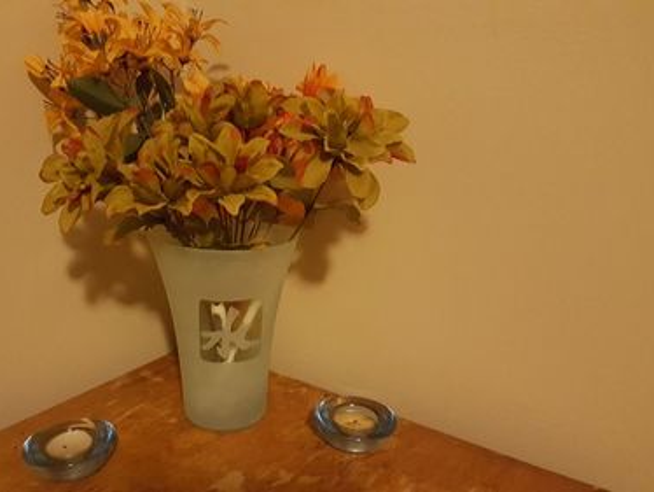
The green leaf near [97, 95] width? (Unit: metres) Format: JSON
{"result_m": 0.031}
How long is the vase rim near [173, 244], measured along its longest visible side? (Unit: metres) Format: JSON
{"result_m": 0.153}
